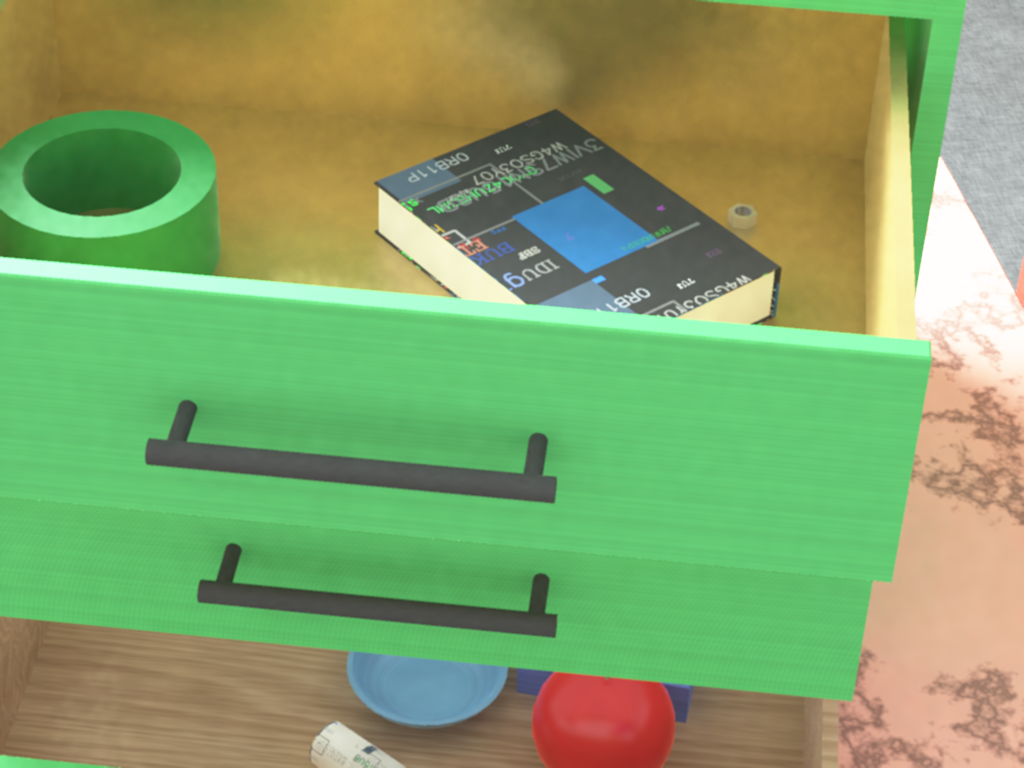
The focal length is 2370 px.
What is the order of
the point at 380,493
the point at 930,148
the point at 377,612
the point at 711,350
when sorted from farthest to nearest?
the point at 930,148, the point at 377,612, the point at 380,493, the point at 711,350

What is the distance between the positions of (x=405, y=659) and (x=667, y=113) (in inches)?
13.55

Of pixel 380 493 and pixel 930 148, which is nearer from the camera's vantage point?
pixel 380 493

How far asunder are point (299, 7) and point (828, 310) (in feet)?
1.05

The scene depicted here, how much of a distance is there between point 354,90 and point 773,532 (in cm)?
39.6

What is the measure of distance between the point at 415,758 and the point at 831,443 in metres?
0.42

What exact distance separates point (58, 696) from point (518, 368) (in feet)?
1.57

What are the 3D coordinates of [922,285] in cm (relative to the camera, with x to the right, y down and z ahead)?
(28.9, -6.9, 167.3)

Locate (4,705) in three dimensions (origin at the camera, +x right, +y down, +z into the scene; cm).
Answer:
(-27.5, 17.4, 128.4)

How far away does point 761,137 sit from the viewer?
1.26 metres

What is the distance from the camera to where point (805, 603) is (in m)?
1.11

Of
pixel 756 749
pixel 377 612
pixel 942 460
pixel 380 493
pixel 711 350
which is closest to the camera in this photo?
pixel 711 350

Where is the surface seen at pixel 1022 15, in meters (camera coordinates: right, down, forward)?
(0.755, -0.545, 3.508)

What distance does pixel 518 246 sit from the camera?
1136 millimetres

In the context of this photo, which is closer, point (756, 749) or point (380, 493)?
point (380, 493)

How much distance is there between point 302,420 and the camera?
0.99 metres

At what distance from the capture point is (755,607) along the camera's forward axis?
3.656 ft

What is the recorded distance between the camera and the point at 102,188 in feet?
3.92

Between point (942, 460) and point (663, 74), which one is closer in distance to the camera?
point (663, 74)

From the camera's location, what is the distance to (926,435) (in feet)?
5.07

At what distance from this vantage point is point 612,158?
1197 millimetres

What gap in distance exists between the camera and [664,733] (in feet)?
4.09

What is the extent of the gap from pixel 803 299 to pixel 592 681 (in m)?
0.24
